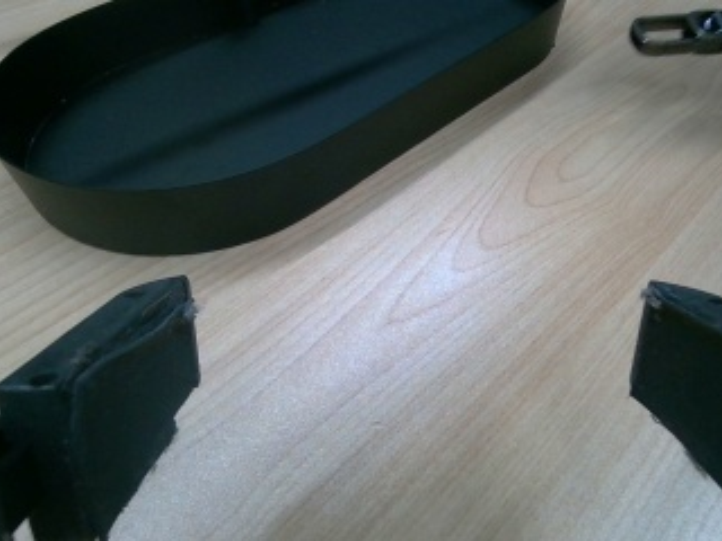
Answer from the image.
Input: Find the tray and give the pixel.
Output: (x=231, y=215)
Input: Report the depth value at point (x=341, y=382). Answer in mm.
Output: 143 mm
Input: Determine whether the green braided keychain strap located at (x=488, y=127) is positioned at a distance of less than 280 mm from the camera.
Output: I don't see a green braided keychain strap.
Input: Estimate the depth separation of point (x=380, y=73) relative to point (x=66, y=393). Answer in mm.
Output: 185 mm
